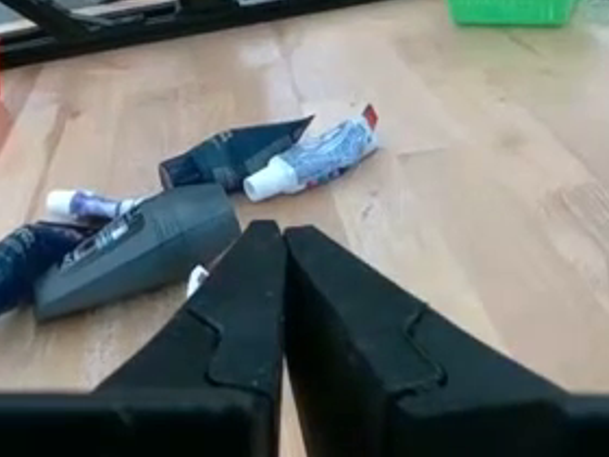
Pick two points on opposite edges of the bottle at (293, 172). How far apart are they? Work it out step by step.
True size ≈ 9.0 cm
Edges: (248, 197), (373, 131)
Size in pixels = √((373 - 248)² + (197 - 131)²) = 141 px
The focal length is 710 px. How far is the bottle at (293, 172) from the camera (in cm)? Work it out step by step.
Depth = focal length · true size / size in pixels = 710 · 9.0 / 141 = 45.3 cm
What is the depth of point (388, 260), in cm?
35.1
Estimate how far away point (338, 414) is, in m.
0.072
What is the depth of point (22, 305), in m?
0.372
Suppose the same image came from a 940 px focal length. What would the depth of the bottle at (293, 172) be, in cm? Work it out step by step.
Depth = focal length · true size / size in pixels = 940 · 9.0 / 141 = 60.0 cm
